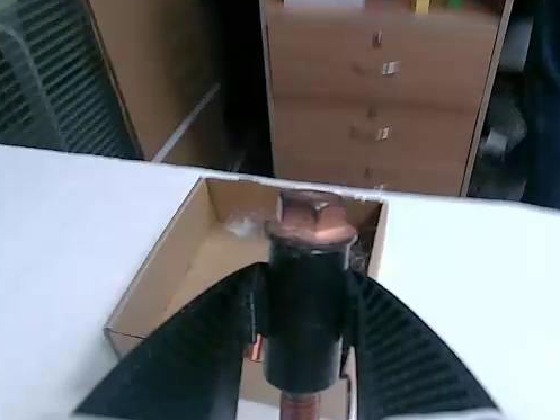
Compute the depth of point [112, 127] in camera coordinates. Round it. 1.2 meters
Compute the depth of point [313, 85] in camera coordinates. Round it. 1.2 meters
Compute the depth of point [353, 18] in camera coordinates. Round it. 1.1 meters
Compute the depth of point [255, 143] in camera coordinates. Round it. 1.8 meters
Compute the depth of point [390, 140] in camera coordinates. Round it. 1.3 meters
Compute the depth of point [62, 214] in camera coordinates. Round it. 0.5 meters
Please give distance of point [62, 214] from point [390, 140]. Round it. 0.9 meters
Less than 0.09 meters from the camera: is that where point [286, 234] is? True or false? false
